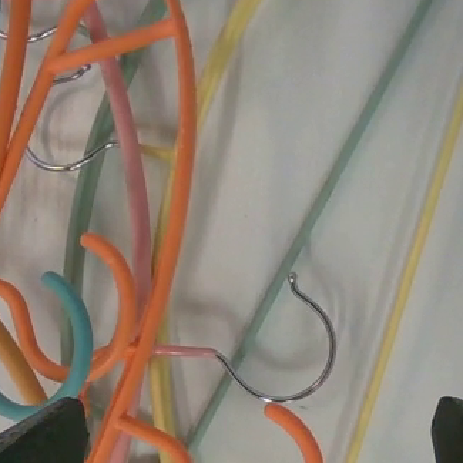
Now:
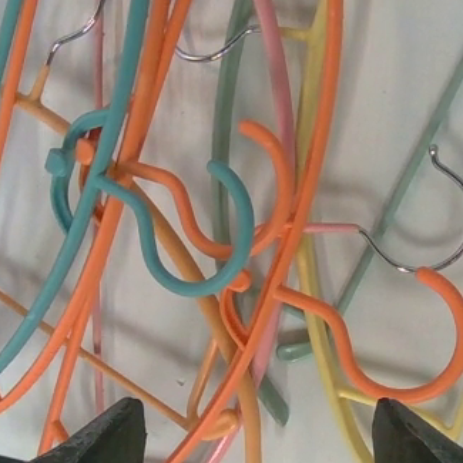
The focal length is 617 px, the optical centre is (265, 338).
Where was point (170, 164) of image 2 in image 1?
[16, 276]
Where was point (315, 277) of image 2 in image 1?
[170, 401]
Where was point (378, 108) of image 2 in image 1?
[238, 231]
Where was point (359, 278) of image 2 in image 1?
[217, 404]
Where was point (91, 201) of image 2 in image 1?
out of view
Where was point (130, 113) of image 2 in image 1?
out of view
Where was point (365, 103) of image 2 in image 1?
[225, 225]
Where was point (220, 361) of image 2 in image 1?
out of view
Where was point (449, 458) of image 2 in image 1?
on the gripper
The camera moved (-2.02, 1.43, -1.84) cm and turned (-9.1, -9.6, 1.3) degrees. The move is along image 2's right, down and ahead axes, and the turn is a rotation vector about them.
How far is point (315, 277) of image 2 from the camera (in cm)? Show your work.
Match in image 1: (170, 401)
Lens distortion: small
Corrected for the turn = (170, 401) rotated by (9.1, 9.6, -1.3) degrees = (275, 303)
Shift in x = 275 - 315 = -40 px
Pixels from centre = 275 - 265 = 10 px
Depth = (focal length · move right - pixels from centre · move ahead) / shift = (617 · (-2.02) - 10 · (-1.84)) / (-40) = (-1246.34 - (-18.4)) / (-40) = -1227.94 / (-40) = 30.7 cm
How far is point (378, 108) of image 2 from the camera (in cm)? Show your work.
Match in image 1: (238, 231)
Lens distortion: small
Corrected for the turn = (238, 231) rotated by (9.1, 9.6, -1.3) degrees = (339, 124)
Shift in x = 339 - 378 = -39 px
Pixels from centre = 339 - 265 = 74 px
Depth = (focal length · move right - pixels from centre · move ahead) / shift = (617 · (-2.02) - 74 · (-1.84)) / (-39) = (-1246.34 - (-136.16)) / (-39) = -1110.18 / (-39) = 28.5 cm
